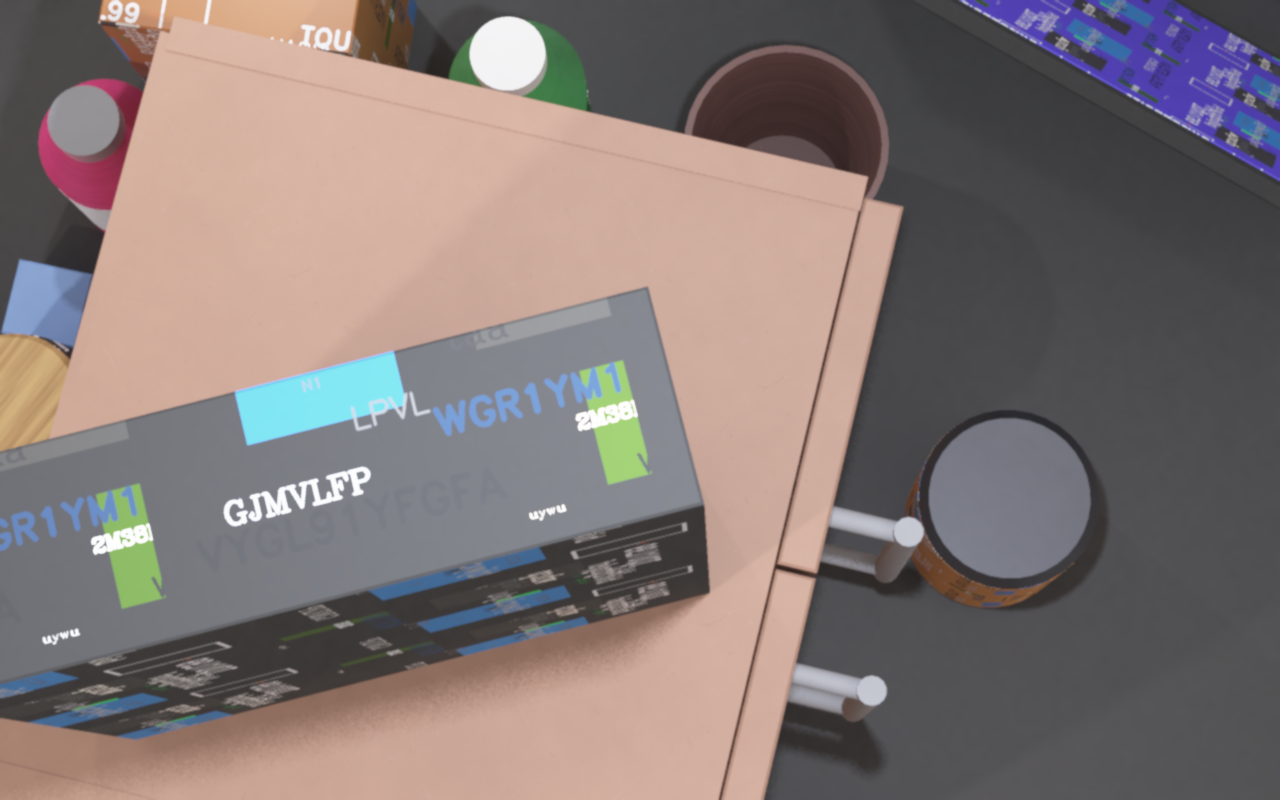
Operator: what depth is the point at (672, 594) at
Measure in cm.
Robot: About 99 centimeters.
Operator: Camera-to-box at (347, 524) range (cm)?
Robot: It's 75 centimeters away.
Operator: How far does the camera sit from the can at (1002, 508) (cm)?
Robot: Maybe 121 centimeters.
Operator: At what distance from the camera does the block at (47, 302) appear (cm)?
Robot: That's 131 centimeters.
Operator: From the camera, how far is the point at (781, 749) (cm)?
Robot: About 131 centimeters from the camera.
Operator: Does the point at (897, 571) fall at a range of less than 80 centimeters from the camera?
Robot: No.
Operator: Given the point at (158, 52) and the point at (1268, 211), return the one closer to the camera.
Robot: It looks like the point at (158, 52) is nearer.
